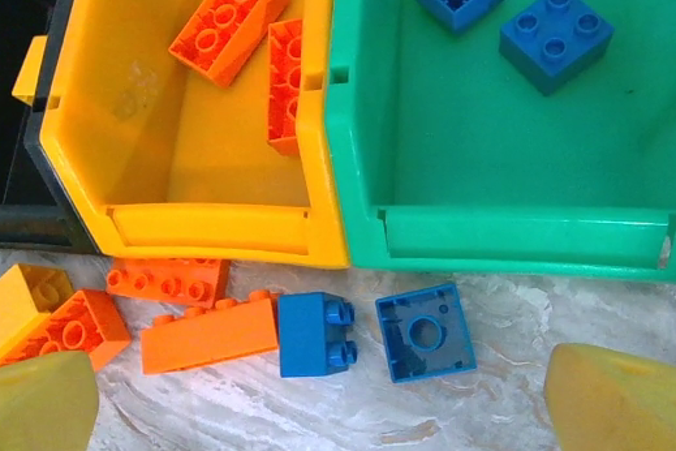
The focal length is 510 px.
From the jaws, how far left or right is the orange brick seen at column 233, row 330? No need to be exact.

left: 3 centimetres

how far left or right do the fingers have to go to be in line with the green plastic bin seen at column 468, row 172
No need to be exact.

right: 7 centimetres

gripper has to go right for the yellow-orange bin seen at column 164, row 160?

no

left/right distance from the fingertips to the orange-red studded plastic brick seen at column 219, row 37
No need to be exact.

left: 5 centimetres

If the gripper moves 30 centimetres in the direction it points, is it still short of the orange-red studded plastic brick seen at column 219, row 37, or not?

no

Homework: given the wrist camera view, must the robot's hand move up or down to point directly at the orange-red studded plastic brick seen at column 219, row 37?

up

